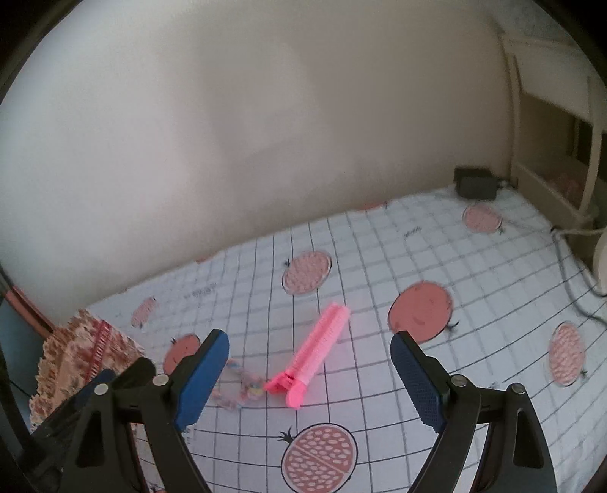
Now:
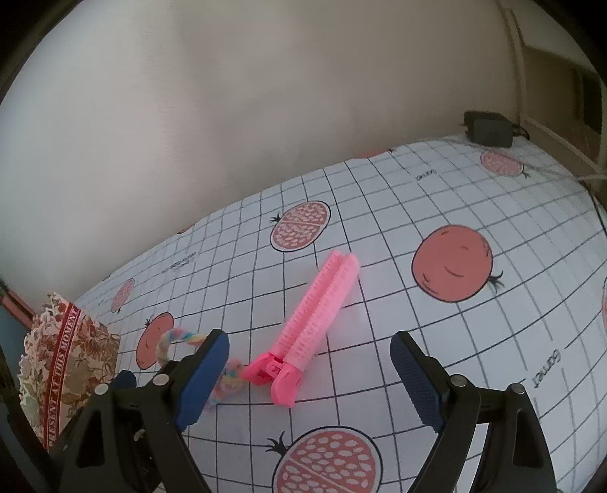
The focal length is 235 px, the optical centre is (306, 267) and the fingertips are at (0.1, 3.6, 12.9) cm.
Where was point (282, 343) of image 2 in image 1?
[293, 366]
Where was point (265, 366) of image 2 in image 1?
[281, 382]
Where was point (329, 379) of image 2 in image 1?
[324, 391]
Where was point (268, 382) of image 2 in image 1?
[281, 392]
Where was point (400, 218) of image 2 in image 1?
[385, 273]
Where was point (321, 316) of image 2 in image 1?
[321, 350]
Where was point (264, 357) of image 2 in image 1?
[281, 375]
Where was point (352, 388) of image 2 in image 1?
[339, 398]
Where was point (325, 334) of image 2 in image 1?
[323, 361]
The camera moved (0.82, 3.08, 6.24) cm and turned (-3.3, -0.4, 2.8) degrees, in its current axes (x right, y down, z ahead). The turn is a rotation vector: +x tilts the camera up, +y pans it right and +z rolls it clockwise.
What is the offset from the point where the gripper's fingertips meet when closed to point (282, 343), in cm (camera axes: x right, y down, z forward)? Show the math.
Same point in image 1: (293, 366)
Lens distortion: small
Without the rotation = (293, 366) rotated by (3.3, 0.4, -2.8) degrees = (299, 351)
Shift in x = 299 - 282 = 17 px
Pixels from centre = 299 - 306 = -7 px
Depth = (focal length · move right - pixels from centre · move ahead) / shift = (235 · 0.82 - (-7) · 6.24) / 17 = (192.7 - (-43.68)) / 17 = 236.38 / 17 = 13.9 cm
Right of the camera ≈ -1.5 cm
Down from the camera ≈ 4.7 cm
Offset = (right, down, depth) - fingertips = (-1.5, 4.7, 13.9) - (0.1, 3.6, 12.9) = (-1.6, 1.1, 1.0) cm
Would the fingertips close on that exact spot? maybe
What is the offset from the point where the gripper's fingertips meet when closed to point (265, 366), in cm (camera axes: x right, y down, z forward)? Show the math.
Same point in image 1: (281, 382)
Lens distortion: small
Without the rotation = (281, 382) rotated by (3.3, 0.4, -2.8) degrees = (288, 367)
Shift in x = 288 - 265 = 23 px
Pixels from centre = 288 - 306 = -18 px
Depth = (focal length · move right - pixels from centre · move ahead) / shift = (235 · 0.82 - (-18) · 6.24) / 23 = (192.7 - (-112.32)) / 23 = 305.02 / 23 = 13.3 cm
Right of the camera ≈ -2.5 cm
Down from the camera ≈ 6.1 cm
Offset = (right, down, depth) - fingertips = (-2.5, 6.1, 13.3) - (0.1, 3.6, 12.9) = (-2.6, 2.5, 0.4) cm
Would the fingertips close on that exact spot? no
